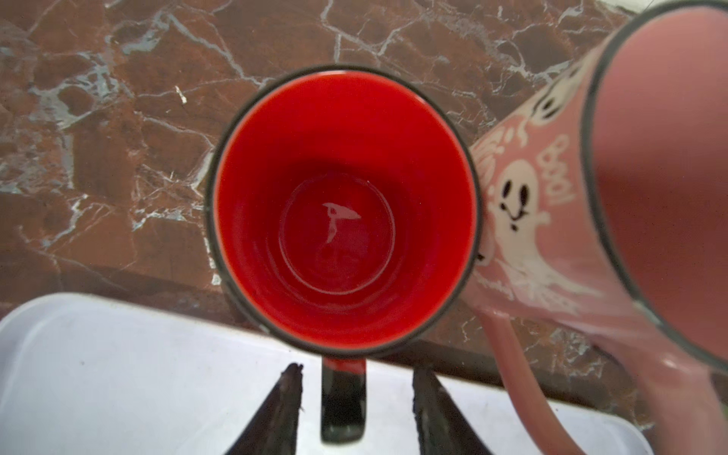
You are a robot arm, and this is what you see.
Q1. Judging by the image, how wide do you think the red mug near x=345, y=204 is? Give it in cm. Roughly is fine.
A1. Close to 9 centimetres.

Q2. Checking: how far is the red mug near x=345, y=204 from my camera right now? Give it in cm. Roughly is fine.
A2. Looks like 16 centimetres.

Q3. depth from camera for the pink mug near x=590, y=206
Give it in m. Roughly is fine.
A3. Approximately 0.06 metres.

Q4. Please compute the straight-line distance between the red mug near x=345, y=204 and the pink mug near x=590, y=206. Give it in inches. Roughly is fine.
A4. Around 5 inches, point to point.

